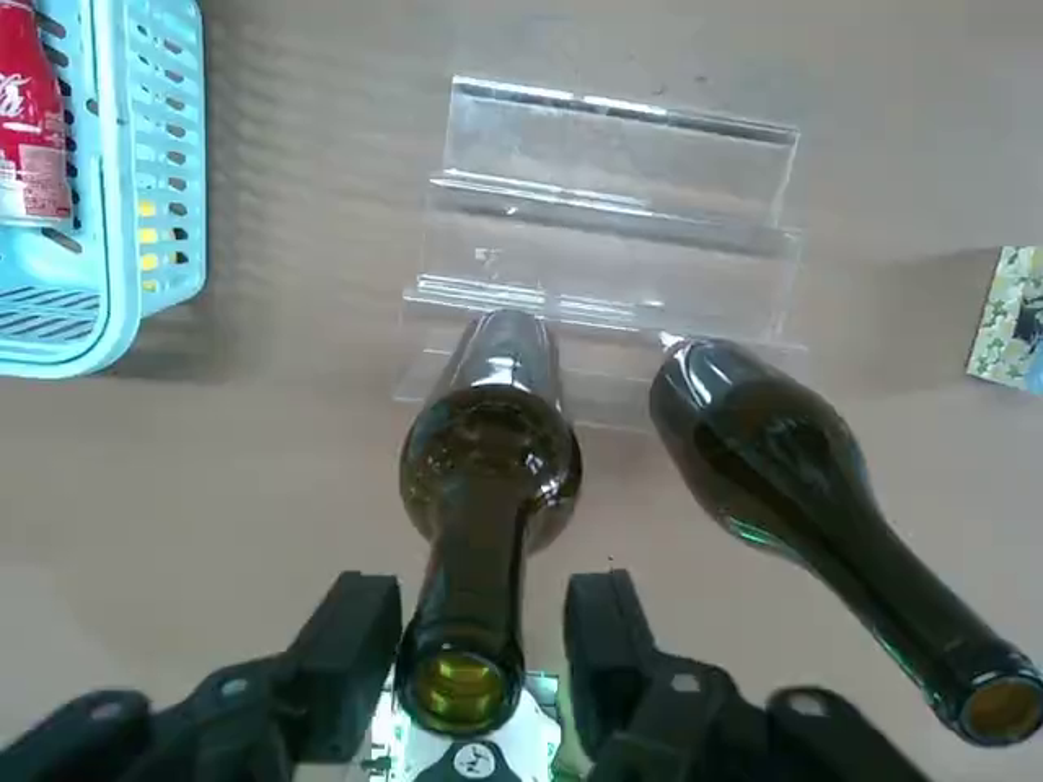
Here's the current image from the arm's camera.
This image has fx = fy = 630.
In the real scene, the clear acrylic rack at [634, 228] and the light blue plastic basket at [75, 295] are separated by forty-nine centimetres, point to point.
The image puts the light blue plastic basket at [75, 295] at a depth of fifty-four centimetres.
